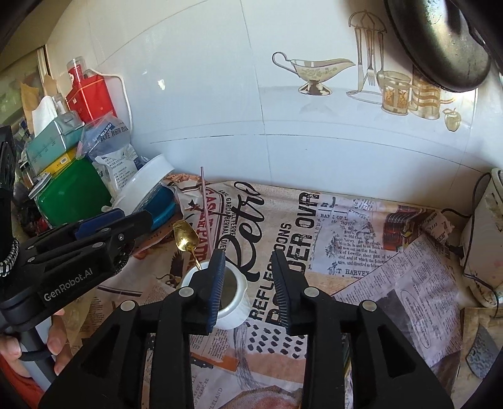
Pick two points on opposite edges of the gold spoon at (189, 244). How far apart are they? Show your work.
True size ≈ 3.0 cm
Edge pixels: (178, 248), (199, 242)
Size in pixels = √((199 − 178)² + (248 − 242)²) = 22 px
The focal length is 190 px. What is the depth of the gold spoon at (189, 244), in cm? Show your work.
Depth = focal length × true size ÷ size in pixels = 190 × 3.0 ÷ 22 = 25.9 cm
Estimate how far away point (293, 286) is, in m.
0.085
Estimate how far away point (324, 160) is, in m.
0.350
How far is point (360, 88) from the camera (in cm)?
23.0
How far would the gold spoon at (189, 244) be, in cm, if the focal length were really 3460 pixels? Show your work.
Depth = focal length × true size ÷ size in pixels = 3460 × 3.0 ÷ 22 = 471.8 cm
